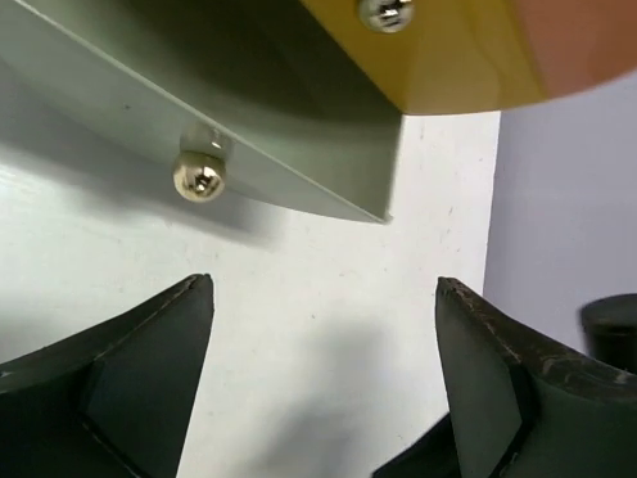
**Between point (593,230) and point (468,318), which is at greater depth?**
point (593,230)

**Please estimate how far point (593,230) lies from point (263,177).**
65.2 centimeters

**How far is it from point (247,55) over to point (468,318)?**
22.1 centimeters

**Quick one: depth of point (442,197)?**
59.4 centimeters

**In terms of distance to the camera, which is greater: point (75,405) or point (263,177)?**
point (263,177)

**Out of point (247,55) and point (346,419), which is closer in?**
point (247,55)

